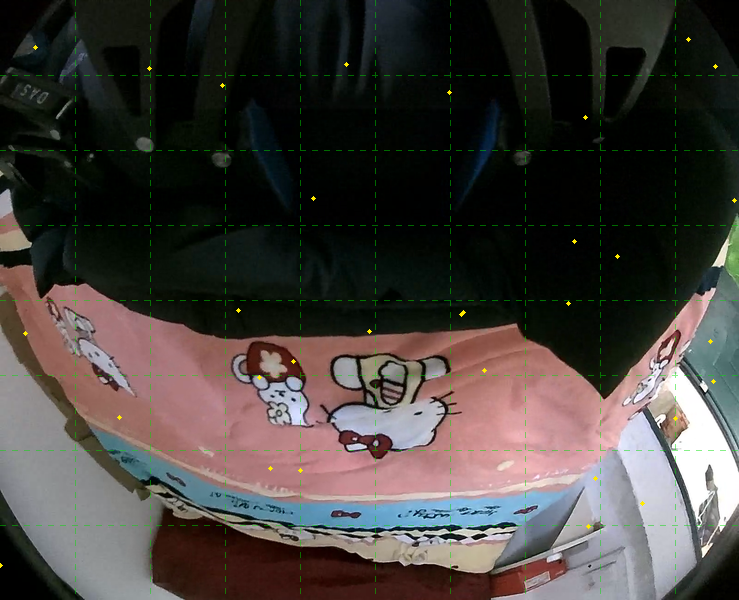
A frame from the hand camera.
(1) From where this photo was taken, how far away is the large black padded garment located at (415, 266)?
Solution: I'd say 119 mm.
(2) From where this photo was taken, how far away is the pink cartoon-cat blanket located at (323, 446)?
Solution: 358 mm, roughly.
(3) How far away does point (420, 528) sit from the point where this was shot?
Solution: Around 585 mm.
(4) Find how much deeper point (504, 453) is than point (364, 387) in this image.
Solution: Depth difference is 57 mm.
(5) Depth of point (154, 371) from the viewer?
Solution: Estimated at 325 mm.
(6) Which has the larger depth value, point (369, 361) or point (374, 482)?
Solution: Point (374, 482) is deeper.
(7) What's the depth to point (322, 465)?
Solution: 391 mm, roughly.
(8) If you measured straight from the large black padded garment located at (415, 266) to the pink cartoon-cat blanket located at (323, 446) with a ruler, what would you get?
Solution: About 348 mm, straight-line.
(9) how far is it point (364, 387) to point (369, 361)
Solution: Looks like 37 mm.
